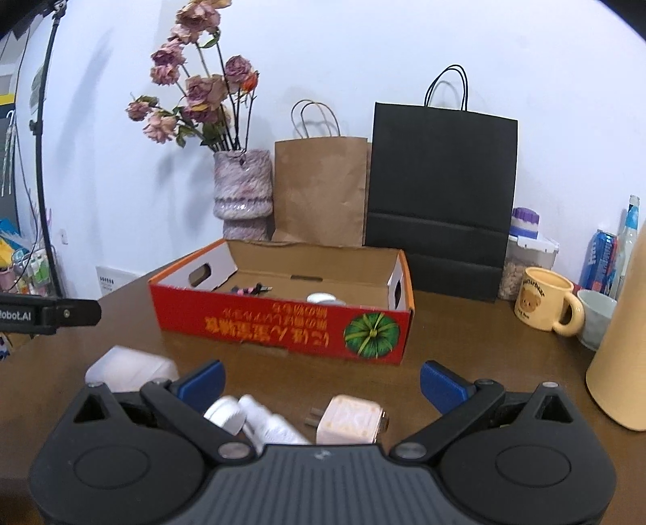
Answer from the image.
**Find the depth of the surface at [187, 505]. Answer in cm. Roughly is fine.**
I'd say 4 centimeters.

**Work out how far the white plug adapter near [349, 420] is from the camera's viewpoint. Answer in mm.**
Depth: 214 millimeters.

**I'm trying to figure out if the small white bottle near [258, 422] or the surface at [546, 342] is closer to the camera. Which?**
I'd say the small white bottle near [258, 422].

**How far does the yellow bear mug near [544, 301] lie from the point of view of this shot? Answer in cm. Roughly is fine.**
Close to 38 centimeters.

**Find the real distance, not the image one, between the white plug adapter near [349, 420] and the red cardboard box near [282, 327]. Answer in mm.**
About 147 millimeters.

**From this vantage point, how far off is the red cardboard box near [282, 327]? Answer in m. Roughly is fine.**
The depth is 0.33 meters.

